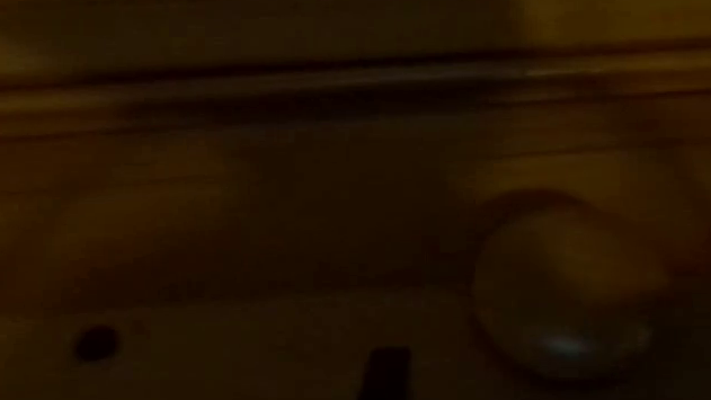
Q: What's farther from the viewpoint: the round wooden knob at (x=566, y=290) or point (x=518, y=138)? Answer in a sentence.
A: Of the pair the round wooden knob at (x=566, y=290) and point (x=518, y=138), the one farther out is point (x=518, y=138).
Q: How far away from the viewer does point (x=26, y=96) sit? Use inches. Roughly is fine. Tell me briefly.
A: Point (x=26, y=96) sits 10 inches from the camera.
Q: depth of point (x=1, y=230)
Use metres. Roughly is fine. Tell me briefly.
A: The depth of point (x=1, y=230) is 0.23 metres.
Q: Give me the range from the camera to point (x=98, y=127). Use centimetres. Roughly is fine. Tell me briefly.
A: Measured from the camera, point (x=98, y=127) is 25 centimetres away.
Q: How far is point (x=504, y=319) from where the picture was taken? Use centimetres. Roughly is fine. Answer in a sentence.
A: From where the picture was taken, point (x=504, y=319) is about 18 centimetres away.
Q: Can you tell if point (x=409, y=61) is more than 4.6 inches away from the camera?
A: yes
